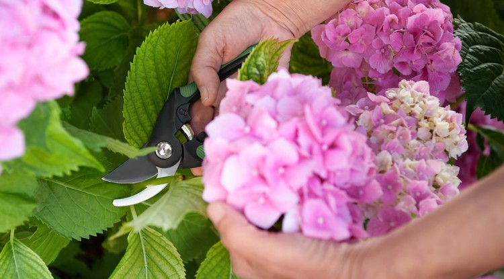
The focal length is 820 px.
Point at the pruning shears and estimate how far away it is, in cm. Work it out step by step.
Location: (170, 141)
Edge pixels: (120, 206), (253, 46)
Size in pixels = sqrt((253 - 120)**2 + (206 - 46)**2) = 208 px
Real size ~ 16.0 cm
Distance = focal length * real size / size in pixels = 820 * 16.0 / 208 = 63.1 cm
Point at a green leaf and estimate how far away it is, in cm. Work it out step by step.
Location: (156, 78)
Edge pixels: (127, 140), (182, 21)
Size in pixels = sqrt((182 - 127)**2 + (140 - 21)**2) = 131 px
Real size ~ 10.5 cm
Distance = focal length * real size / size in pixels = 820 * 10.5 / 131 = 65.7 cm
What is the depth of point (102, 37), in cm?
87.4
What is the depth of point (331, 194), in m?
0.503
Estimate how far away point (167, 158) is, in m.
0.624
